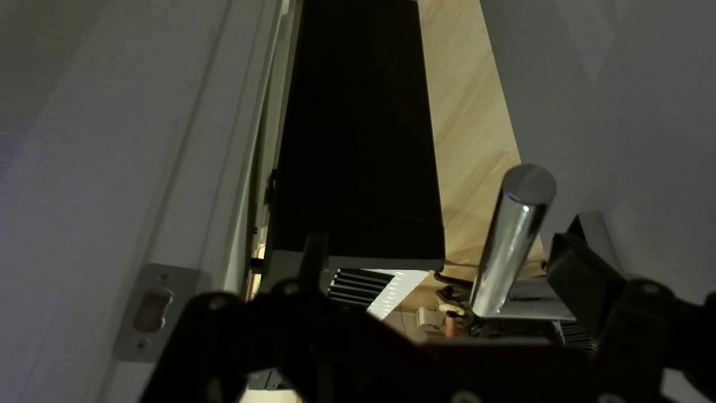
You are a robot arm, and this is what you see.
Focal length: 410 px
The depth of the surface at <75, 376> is two hundred twelve millimetres.
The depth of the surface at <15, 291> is two hundred thirty-one millimetres.
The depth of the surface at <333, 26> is eight hundred eighty millimetres.
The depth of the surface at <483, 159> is one thousand seven hundred sixty-five millimetres.
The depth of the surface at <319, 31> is eight hundred fifty-eight millimetres.
